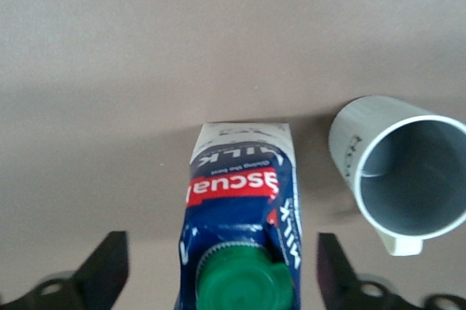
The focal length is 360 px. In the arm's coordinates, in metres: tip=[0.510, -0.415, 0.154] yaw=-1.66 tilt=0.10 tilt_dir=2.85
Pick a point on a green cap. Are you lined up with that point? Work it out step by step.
Green cap: pixel (244, 296)
Spot straight below the gripper: (222, 257)
Gap right in the picture ≈ 0.011 m
Gap up in the picture ≈ 0.008 m, after correcting for the viewing angle (in raw pixels, the point is below the landing spot)
Picture right, in the arm's axes = (cos(yaw), sin(yaw)) = (cos(-1.66), sin(-1.66)) = (-0.089, -0.996)
Picture up, in the arm's axes = (-sin(yaw), cos(yaw)) = (0.996, -0.089)
Move = gap right · picture right + gap up · picture up = 0.011 · (-0.089, -0.996) + 0.008 · (0.996, -0.089) = (0.007, -0.012) m
Goal = tip + move = (0.510, -0.415) + (0.007, -0.012) = (0.517, -0.427) m
Length of the move = √(0.007² + (-0.012)²) = 0.014 m
Lined up (within 0.02 m)? 0.014 < 0.02, so yes
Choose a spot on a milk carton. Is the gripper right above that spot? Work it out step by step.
Milk carton: pixel (239, 242)
Spot straight below the gripper: (222, 257)
Gap right in the picture ≈ 0.010 m
Gap up in the picture ≈ 0.023 m
Picture right, in the arm's axes = (cos(yaw), sin(yaw)) = (cos(-1.66), sin(-1.66)) = (-0.089, -0.996)
Picture up, in the arm's axes = (-sin(yaw), cos(yaw)) = (0.996, -0.089)
Move = gap right · picture right + gap up · picture up = 0.010 · (-0.089, -0.996) + 0.023 · (0.996, -0.089) = (0.022, -0.012) m
Goal = tip + move = (0.510, -0.415) + (0.022, -0.012) = (0.532, -0.427) m
Length of the move = √(0.022² + (-0.012)²) = 0.025 m
Lined up (within 0.02 m)? 0.025 ≥ 0.02, so no
